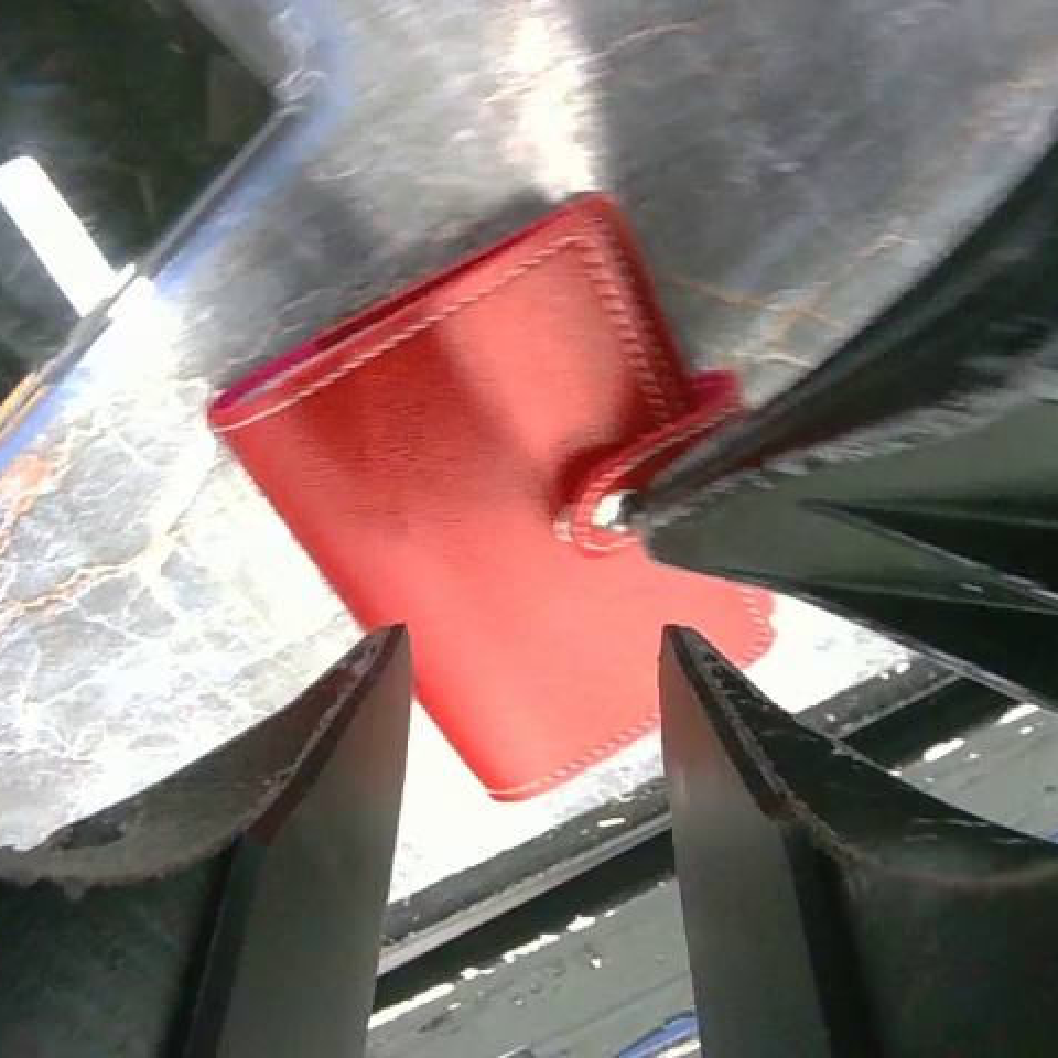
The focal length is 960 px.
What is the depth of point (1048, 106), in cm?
18.0
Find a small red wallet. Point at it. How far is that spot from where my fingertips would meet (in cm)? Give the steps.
Where the fingertips would meet: at (533, 651), depth ≈ 14.9 cm
Small red wallet: at (444, 439), depth ≈ 16.8 cm
Ahead = object depth - fingertip depth = 16.8 - 14.9 = 1.9 cm
Right of the fingertips ≈ -1.6 cm
Down from the fingertips ≈ -3.5 cm
Straight-line distance = √(ahead² + right² + down²) = √(1.9² + (-1.6)² + (-3.5)²) = 4.3 cm
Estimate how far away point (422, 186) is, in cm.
16.1
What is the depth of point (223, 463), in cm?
17.6
